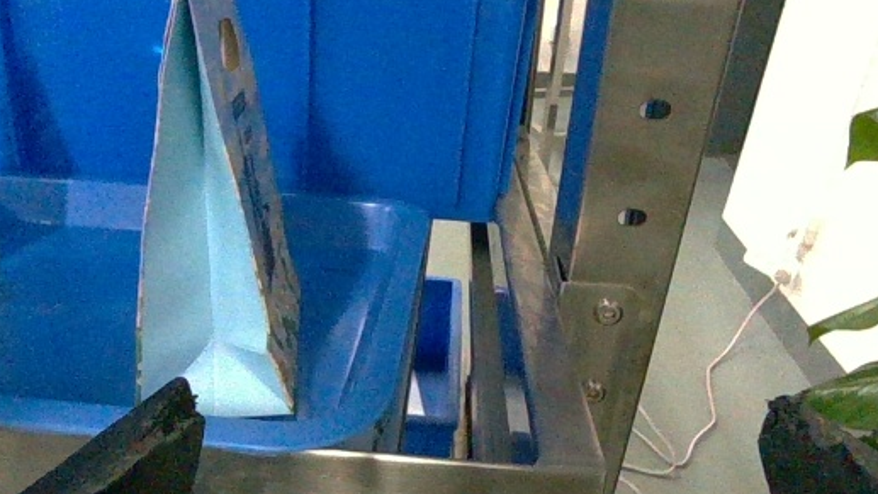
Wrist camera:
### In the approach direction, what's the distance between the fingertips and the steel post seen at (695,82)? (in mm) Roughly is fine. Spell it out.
One hundred ninety millimetres

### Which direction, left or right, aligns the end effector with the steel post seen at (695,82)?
Right

